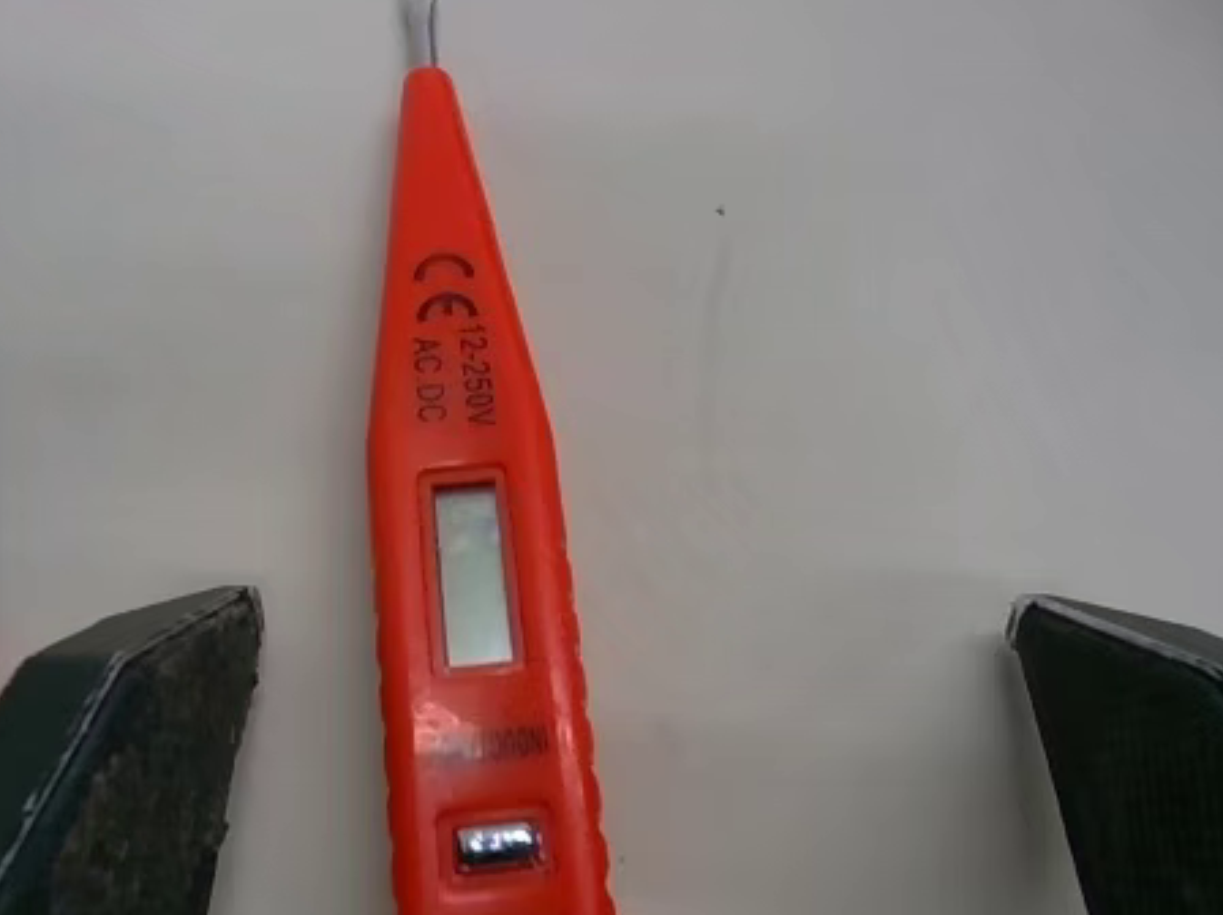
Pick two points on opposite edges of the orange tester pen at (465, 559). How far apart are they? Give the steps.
True size ≈ 1.7 cm
Edge pixels: (373, 565), (566, 553)
Apparent size = √((566 − 373)² + (565 − 553)²) = 193 px
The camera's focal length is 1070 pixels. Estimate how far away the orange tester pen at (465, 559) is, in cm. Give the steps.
Depth = focal length × true size ÷ apparent size = 1070 × 1.7 ÷ 193 = 9.4 cm
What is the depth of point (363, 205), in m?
0.114
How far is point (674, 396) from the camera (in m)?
0.111
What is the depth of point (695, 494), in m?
0.108
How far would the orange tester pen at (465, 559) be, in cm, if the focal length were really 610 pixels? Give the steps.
Depth = focal length × true size ÷ apparent size = 610 × 1.7 ÷ 193 = 5.4 cm
